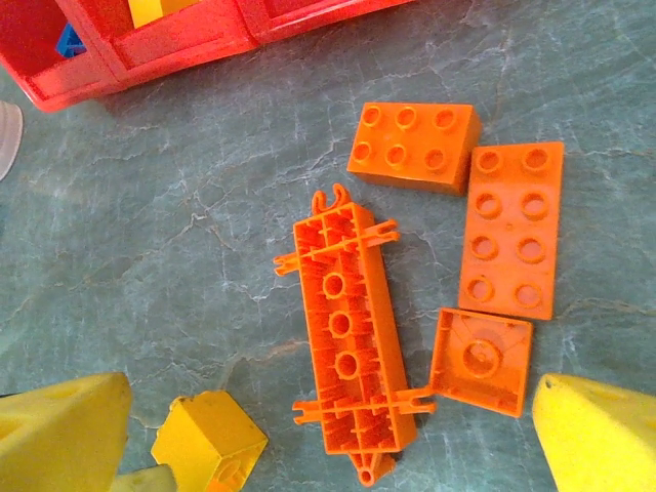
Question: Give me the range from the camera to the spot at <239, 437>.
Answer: 18.8 centimetres.

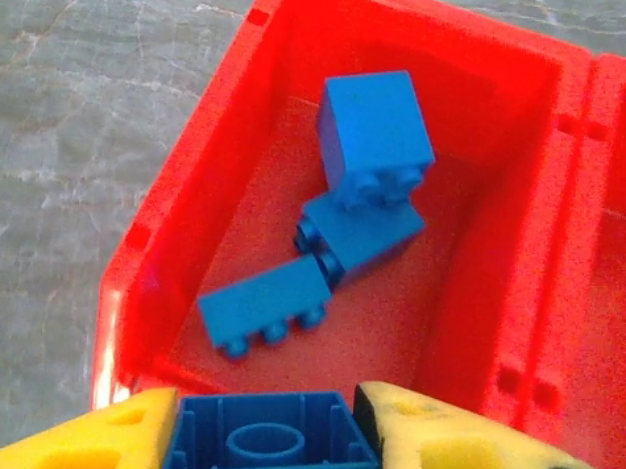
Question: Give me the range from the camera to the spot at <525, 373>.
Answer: 14.9 centimetres.

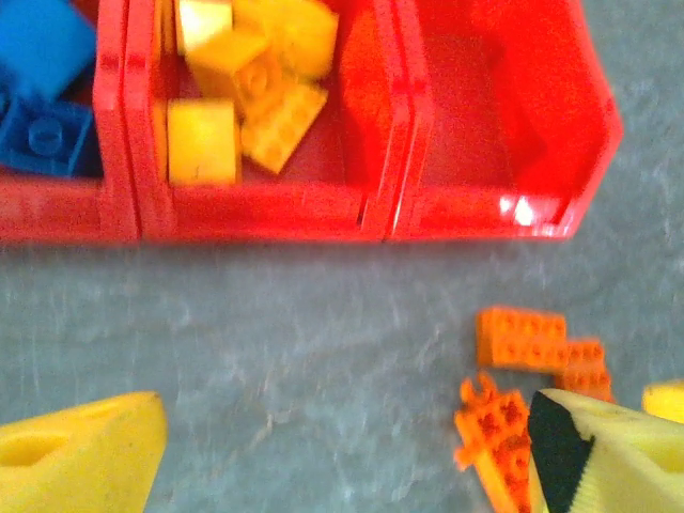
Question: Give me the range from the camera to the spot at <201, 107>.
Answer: 20.3 centimetres.

